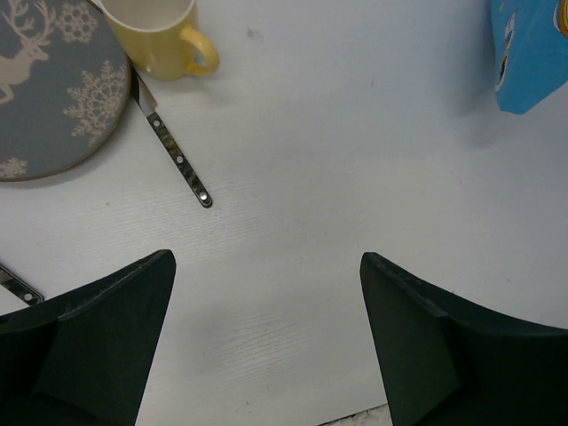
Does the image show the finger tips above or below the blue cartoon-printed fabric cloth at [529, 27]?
Below
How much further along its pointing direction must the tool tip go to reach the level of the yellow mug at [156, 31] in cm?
Around 21.2 centimeters
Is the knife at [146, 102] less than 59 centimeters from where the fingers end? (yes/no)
Yes
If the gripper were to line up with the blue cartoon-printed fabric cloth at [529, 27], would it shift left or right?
Right
